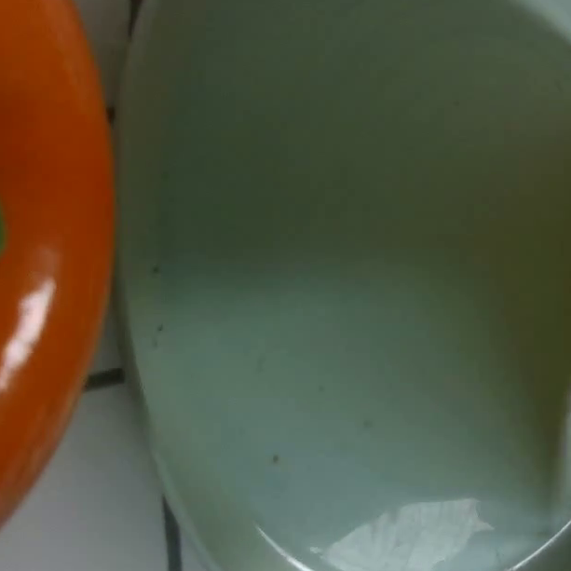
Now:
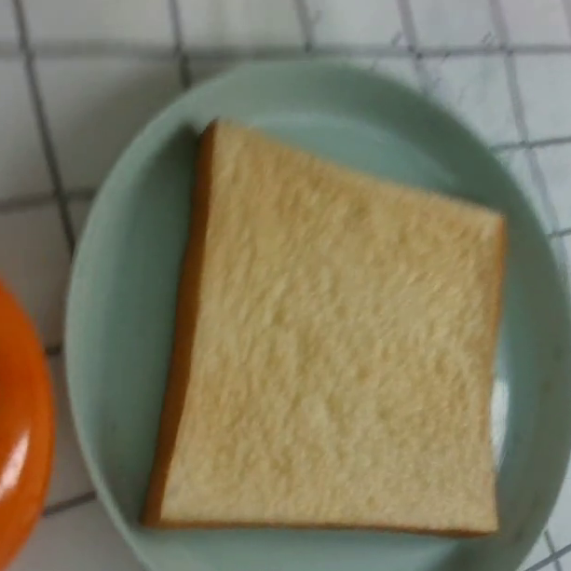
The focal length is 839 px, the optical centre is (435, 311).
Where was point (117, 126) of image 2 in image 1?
out of view
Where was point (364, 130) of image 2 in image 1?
out of view
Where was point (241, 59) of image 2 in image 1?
out of view
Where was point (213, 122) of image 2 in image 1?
out of view
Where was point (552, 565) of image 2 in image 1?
out of view
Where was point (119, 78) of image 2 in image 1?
out of view
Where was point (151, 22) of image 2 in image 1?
out of view
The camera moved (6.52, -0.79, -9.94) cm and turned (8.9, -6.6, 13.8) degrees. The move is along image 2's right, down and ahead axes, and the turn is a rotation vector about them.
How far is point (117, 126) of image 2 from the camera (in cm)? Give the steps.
Match in image 1: out of view, so can't triangulate
Estimated depth ≈ 23.9 cm
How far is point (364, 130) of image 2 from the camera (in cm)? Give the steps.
Match in image 1: out of view, so can't triangulate
Estimated depth ≈ 29.1 cm
